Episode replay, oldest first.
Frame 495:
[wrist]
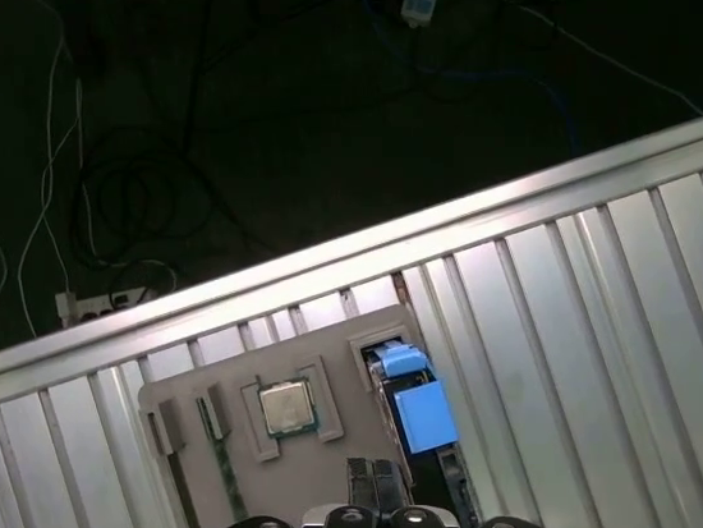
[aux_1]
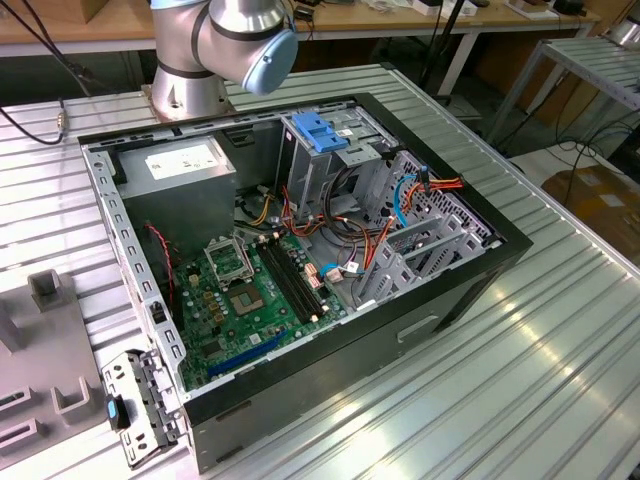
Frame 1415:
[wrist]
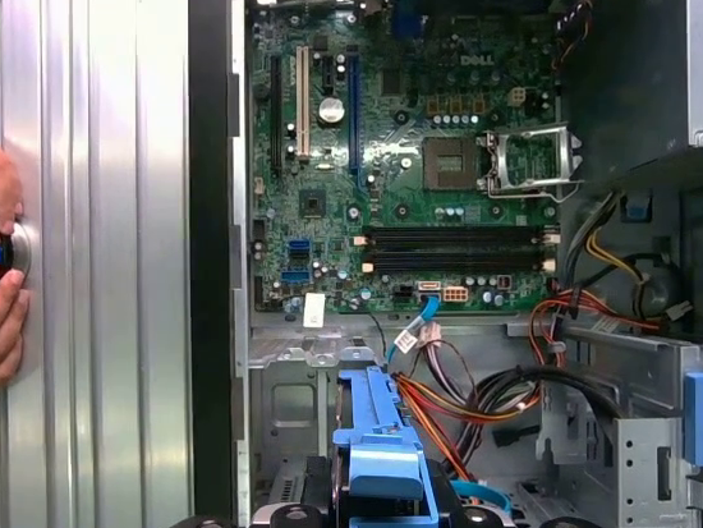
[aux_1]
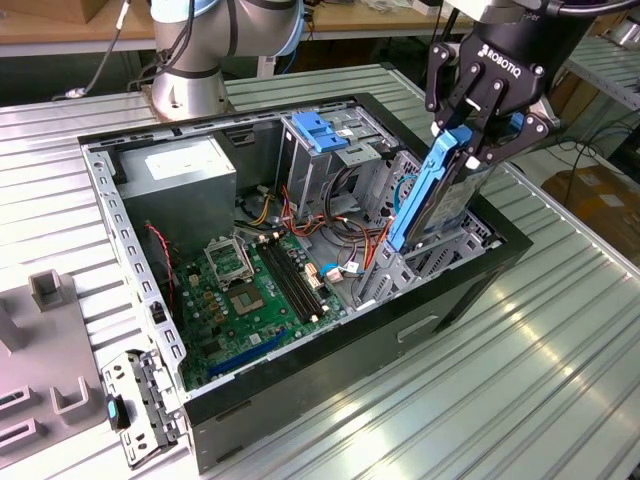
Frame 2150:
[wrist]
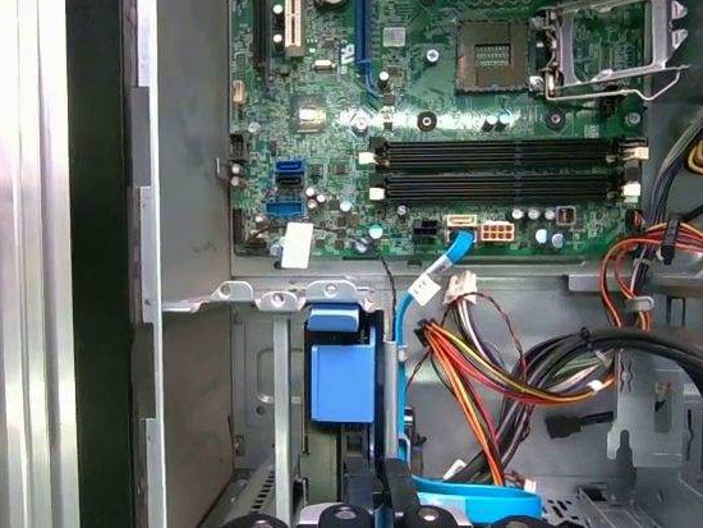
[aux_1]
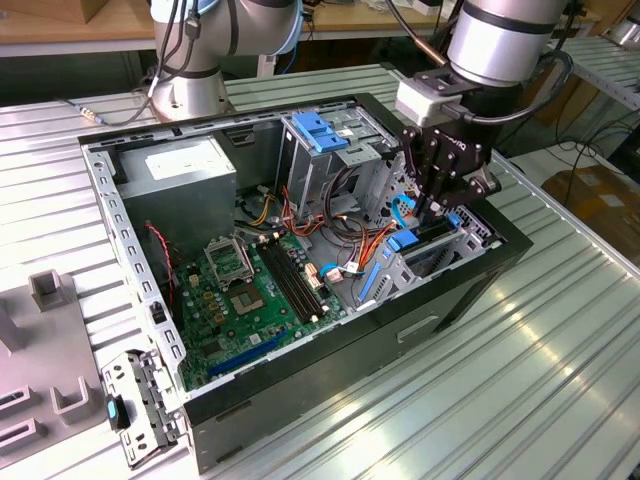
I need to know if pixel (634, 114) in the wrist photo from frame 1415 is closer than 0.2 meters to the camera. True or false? False.
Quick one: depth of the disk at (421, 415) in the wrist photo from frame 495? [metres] About 0.209 meters.
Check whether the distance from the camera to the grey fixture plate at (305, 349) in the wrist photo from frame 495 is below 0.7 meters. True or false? True.
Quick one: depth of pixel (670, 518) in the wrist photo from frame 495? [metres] About 0.356 meters.
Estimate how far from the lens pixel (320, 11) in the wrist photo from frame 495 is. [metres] About 1.247 meters.
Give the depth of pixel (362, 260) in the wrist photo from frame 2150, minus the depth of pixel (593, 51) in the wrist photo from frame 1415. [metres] -0.056 meters.
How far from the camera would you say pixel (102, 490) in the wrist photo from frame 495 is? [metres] About 0.360 meters.
